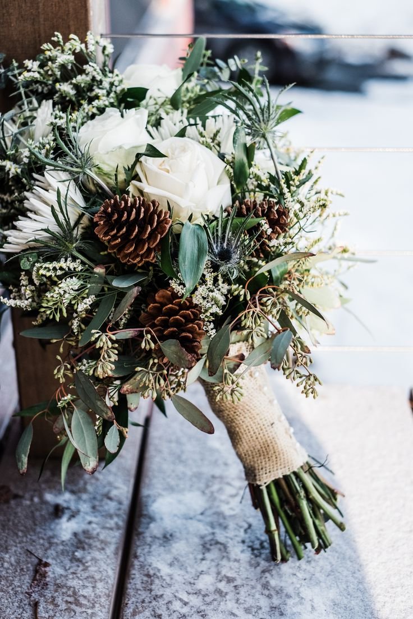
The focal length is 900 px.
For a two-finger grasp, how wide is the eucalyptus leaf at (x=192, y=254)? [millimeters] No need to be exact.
21
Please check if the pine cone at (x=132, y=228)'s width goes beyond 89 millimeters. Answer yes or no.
no
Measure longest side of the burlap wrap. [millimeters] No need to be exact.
123
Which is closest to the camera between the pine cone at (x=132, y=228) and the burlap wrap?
pine cone
